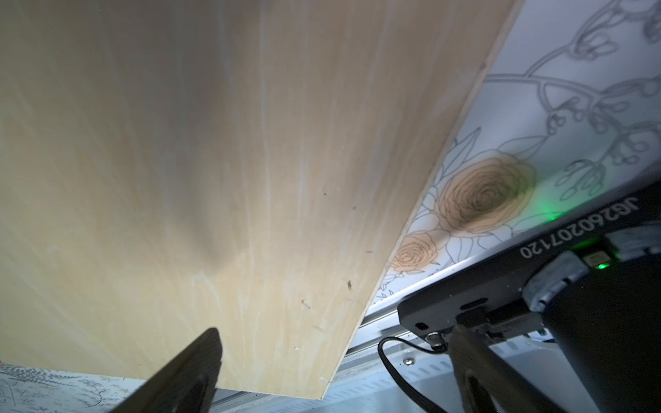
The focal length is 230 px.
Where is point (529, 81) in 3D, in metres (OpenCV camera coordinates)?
(0.061, -0.037, 0.072)

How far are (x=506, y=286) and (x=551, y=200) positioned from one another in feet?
0.150

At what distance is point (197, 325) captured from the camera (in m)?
0.154

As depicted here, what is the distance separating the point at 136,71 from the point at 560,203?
0.526 feet

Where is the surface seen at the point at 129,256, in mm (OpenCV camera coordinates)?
(-102, 22, 115)

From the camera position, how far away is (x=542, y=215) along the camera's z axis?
103 mm

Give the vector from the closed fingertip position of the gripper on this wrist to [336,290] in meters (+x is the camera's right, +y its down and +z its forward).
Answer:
(0.001, -0.009, 0.031)

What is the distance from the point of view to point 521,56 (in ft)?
0.223

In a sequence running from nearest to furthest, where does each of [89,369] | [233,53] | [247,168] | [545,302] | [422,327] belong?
[233,53]
[247,168]
[545,302]
[422,327]
[89,369]

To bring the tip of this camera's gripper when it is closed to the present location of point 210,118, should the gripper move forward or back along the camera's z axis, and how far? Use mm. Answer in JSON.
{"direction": "back", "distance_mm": 21}

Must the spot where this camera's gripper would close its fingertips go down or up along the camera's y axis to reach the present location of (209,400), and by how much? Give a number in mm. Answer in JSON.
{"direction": "down", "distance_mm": 18}

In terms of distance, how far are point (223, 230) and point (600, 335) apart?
6.31 inches

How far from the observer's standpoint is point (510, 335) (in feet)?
0.420

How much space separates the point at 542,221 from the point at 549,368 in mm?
125

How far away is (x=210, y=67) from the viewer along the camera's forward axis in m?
0.066

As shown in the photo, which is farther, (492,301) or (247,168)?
(492,301)

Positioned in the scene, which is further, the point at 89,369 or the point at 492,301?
the point at 89,369

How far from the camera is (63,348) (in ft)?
0.595

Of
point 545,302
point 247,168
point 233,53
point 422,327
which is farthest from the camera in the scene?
point 422,327

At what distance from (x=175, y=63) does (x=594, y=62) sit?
122 mm

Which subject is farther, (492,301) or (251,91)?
(492,301)

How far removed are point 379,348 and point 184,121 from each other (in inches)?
7.05

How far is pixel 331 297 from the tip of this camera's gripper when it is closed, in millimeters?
35

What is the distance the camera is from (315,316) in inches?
5.59

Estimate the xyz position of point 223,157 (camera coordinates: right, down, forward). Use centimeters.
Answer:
(-3.9, -1.7, 8.2)

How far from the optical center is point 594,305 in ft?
0.318

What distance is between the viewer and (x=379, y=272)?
0.380 feet
